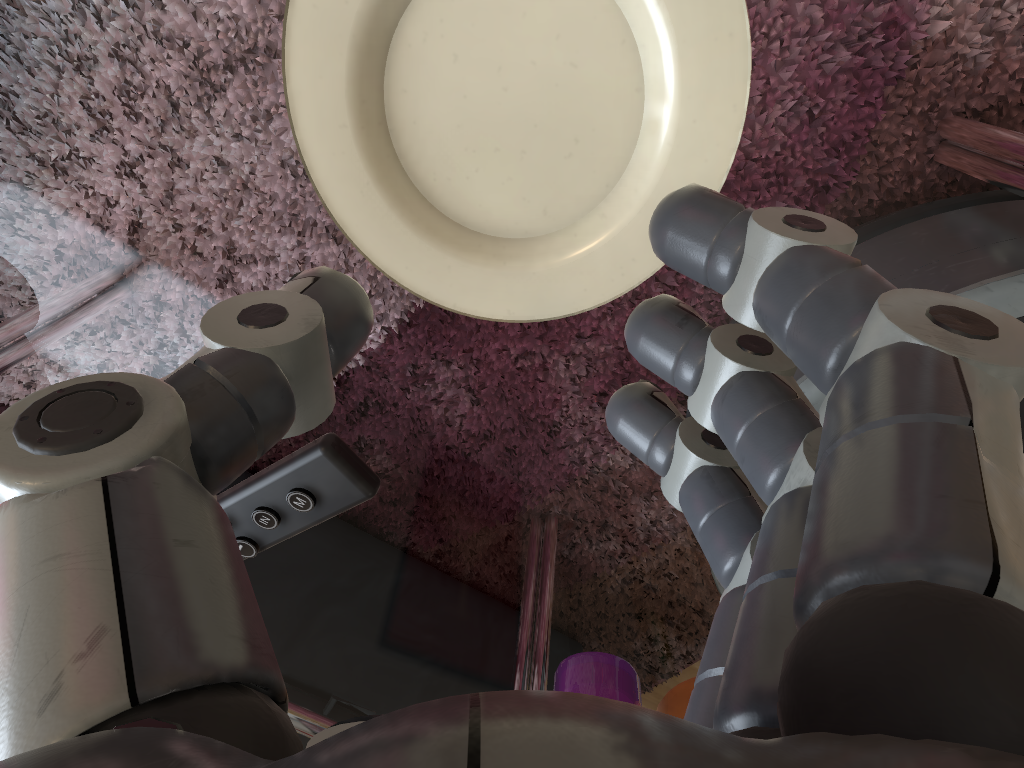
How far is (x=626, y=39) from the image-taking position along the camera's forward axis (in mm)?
209

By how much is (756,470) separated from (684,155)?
0.15 m

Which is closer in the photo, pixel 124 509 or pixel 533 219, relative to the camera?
pixel 124 509

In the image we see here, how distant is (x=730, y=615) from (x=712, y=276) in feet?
0.24

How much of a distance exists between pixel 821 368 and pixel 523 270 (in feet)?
0.55

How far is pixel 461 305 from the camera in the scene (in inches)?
10.31

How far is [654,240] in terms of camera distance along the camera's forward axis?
139mm

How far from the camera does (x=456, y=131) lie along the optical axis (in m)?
0.23

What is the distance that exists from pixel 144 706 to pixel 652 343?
0.12 metres

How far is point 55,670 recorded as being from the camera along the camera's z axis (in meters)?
0.06

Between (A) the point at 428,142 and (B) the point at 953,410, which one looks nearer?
(B) the point at 953,410

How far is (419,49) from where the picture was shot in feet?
0.72

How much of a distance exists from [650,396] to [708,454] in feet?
0.09

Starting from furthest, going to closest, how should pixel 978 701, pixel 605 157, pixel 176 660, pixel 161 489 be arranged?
pixel 605 157 > pixel 161 489 > pixel 176 660 > pixel 978 701

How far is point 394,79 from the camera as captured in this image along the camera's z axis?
0.23m

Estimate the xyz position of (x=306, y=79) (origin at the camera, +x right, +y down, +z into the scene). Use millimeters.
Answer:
(-79, -118, 218)

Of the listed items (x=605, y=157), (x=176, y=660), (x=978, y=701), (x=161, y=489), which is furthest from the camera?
(x=605, y=157)

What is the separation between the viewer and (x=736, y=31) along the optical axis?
193 millimetres

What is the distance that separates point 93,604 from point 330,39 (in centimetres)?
21.2

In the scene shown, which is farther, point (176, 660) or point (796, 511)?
point (796, 511)

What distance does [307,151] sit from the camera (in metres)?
0.23

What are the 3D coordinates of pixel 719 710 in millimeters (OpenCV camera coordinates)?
(28, 44, 77)

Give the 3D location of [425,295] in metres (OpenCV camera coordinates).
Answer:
(-0.040, -0.041, 0.261)
